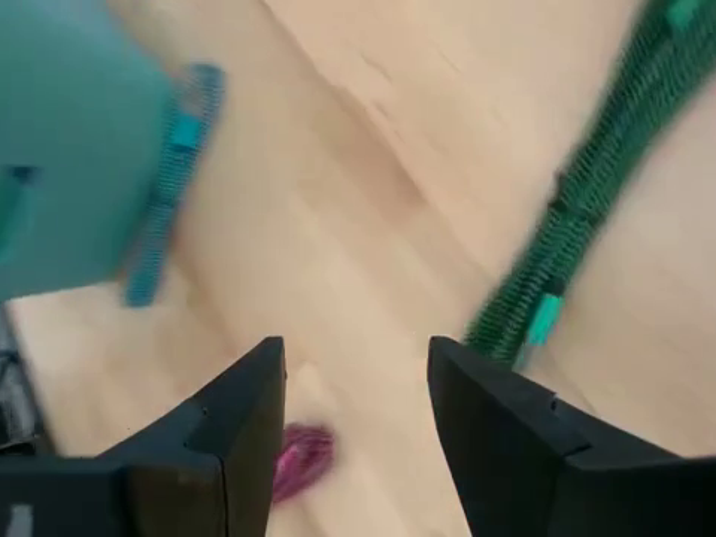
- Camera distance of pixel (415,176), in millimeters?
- 208 millimeters
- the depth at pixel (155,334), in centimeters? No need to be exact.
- 29 centimeters
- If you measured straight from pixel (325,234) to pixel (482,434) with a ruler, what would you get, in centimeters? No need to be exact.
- 16 centimeters
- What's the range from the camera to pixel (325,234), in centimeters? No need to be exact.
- 23 centimeters
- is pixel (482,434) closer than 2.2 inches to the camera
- no
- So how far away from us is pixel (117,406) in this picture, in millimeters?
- 309 millimeters
